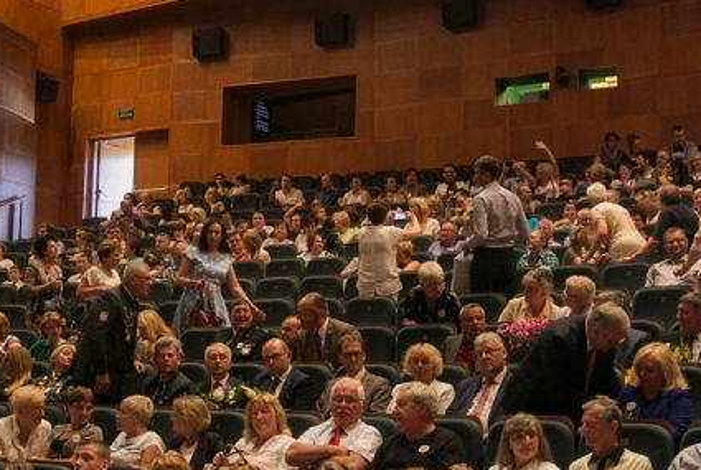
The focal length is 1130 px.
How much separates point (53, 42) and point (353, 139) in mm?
5046

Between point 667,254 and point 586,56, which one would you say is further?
point 586,56

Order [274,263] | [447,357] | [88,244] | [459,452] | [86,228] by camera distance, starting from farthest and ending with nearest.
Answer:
[86,228], [88,244], [274,263], [447,357], [459,452]

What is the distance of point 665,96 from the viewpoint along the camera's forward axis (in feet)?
41.6

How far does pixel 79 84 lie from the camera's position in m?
16.9

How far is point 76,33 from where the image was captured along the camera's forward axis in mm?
17013

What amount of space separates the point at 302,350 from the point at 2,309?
4052 millimetres

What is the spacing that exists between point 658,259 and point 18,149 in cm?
1111

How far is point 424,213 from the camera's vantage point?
9.32 meters

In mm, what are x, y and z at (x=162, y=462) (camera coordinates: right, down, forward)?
(-733, 888, 4352)

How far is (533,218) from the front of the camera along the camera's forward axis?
9772 mm

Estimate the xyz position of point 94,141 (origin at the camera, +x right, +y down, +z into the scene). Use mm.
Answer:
(-3785, -1383, 16797)

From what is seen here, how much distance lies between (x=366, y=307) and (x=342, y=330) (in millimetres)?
1050

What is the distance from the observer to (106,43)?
16.8 meters

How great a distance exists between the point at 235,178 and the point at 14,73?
10.5ft

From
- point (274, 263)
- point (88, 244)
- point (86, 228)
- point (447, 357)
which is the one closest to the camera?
point (447, 357)

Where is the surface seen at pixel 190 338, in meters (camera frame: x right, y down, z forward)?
(-1.00, 0.65, 7.05)

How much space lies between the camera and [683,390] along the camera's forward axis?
458 centimetres

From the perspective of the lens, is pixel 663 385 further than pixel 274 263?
No

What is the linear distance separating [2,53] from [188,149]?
9.17 ft

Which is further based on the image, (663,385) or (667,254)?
(667,254)

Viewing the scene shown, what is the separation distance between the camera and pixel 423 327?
6299 millimetres

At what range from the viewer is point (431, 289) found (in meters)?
6.56
